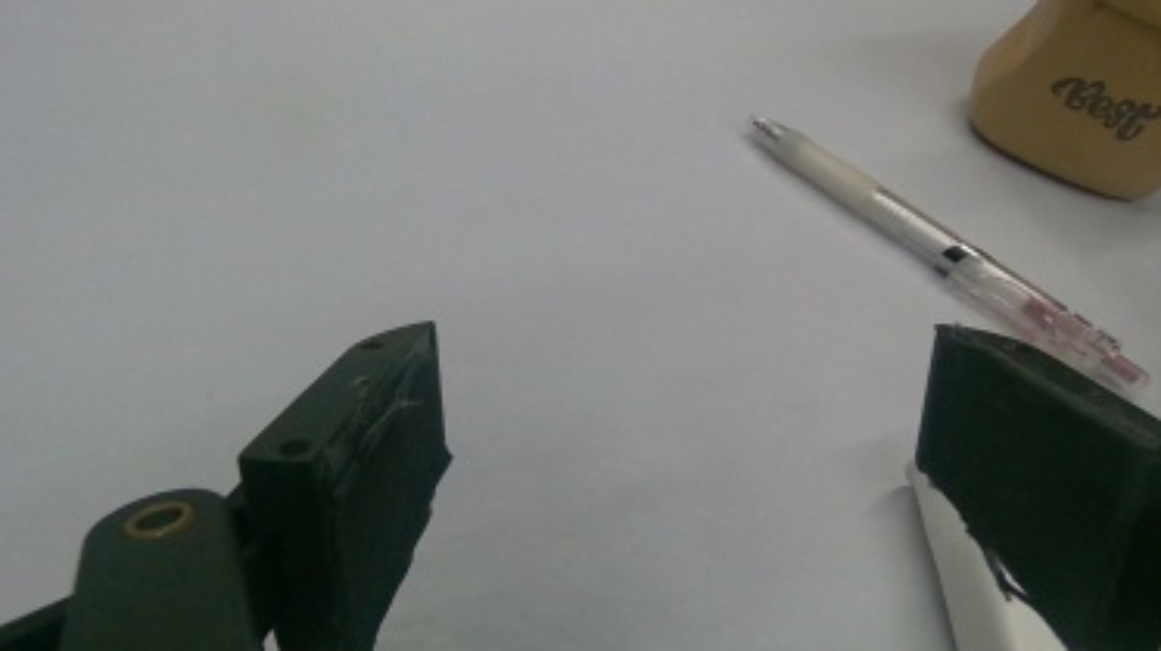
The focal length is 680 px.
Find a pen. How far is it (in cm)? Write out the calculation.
Location: (991, 285)
Edge pixels: (758, 131), (1141, 386)
Size in the image = √((1141 - 758)² + (386 - 131)²) = 460 px
Physical size ≈ 14.5 cm
Distance from the camera = focal length × physical size / size in the image = 680 × 14.5 / 460 = 21.4 cm
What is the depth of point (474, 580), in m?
0.142
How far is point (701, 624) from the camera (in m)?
0.142
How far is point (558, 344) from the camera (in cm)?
18.2
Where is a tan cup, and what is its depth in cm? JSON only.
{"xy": [1128, 66], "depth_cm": 22.3}
